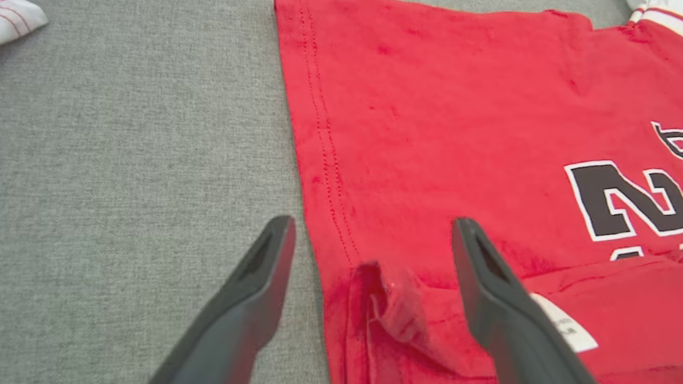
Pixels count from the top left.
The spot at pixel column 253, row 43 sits 0.21 m from the camera.
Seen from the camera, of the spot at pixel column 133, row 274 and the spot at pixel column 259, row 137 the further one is the spot at pixel column 259, row 137.
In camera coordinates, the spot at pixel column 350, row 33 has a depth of 0.22 m.
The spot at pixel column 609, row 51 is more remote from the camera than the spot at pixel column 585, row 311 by 0.09 m.
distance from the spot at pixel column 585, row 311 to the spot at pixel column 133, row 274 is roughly 0.19 m
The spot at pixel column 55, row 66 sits 0.18 m from the camera.
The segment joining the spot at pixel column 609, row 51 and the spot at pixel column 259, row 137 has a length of 0.24 m.
